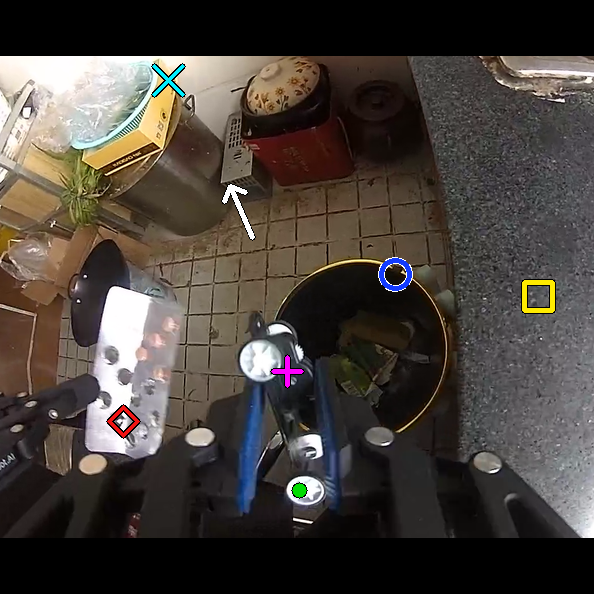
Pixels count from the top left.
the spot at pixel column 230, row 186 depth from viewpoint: 110 cm
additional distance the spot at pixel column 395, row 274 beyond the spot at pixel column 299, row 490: 36 cm
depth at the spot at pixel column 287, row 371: 11 cm
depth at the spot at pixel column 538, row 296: 15 cm
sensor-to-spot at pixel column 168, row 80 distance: 84 cm
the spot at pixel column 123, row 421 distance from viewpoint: 19 cm
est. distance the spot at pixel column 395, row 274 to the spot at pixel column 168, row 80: 88 cm
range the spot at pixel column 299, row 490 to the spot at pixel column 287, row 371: 4 cm
